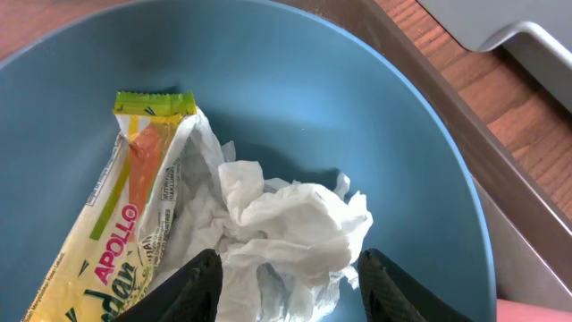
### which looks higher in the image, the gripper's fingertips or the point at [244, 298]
the gripper's fingertips

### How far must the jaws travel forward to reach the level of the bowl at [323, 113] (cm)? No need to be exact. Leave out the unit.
6

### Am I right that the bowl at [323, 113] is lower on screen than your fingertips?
no

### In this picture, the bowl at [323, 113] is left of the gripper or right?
right

